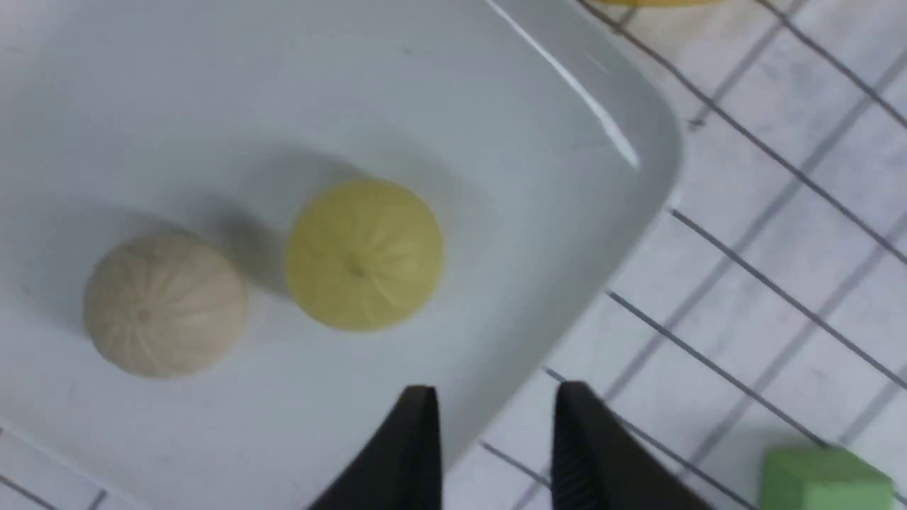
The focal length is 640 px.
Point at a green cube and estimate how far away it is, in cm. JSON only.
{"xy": [825, 478], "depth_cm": 24.4}
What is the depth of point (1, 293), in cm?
24.5
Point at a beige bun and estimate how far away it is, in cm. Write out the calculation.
Location: (164, 302)
Edge pixels: (108, 361), (219, 250)
Span in the image = sqrt((219 - 108)**2 + (361 - 250)**2) = 157 px
Physical span ~ 5.1 cm
Distance = focal length * physical span / span in the image = 640 * 5.1 / 157 = 20.8 cm
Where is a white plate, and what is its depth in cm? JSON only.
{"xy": [424, 85], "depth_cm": 23.7}
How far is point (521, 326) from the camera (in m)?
0.250
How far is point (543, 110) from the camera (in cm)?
23.7
